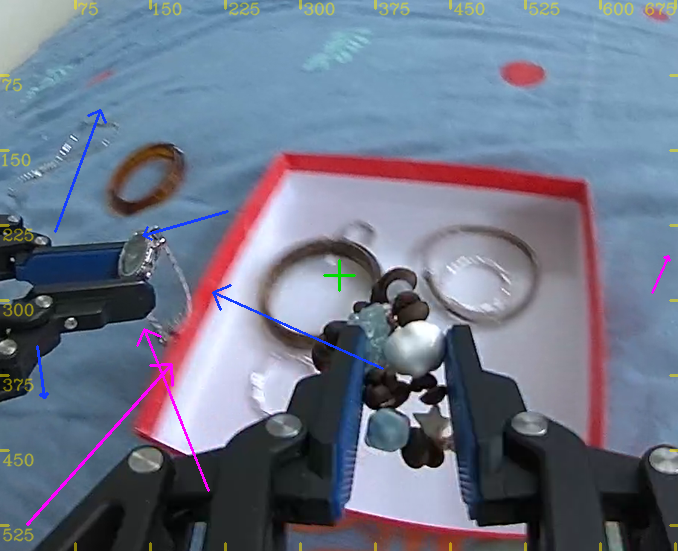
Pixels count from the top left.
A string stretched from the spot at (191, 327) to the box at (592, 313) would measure 20.5 centimeters.
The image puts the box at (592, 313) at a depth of 19.9 centimeters.
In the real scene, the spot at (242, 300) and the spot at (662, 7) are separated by 68.7 centimeters, point to point.
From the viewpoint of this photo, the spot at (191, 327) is 23.6 centimeters away.
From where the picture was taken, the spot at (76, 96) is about 52.6 centimeters away.
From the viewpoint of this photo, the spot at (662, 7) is 45.8 centimeters away.
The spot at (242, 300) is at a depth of 27.7 centimeters.
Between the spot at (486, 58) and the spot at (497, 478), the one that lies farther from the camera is the spot at (486, 58).
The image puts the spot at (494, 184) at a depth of 26.6 centimeters.
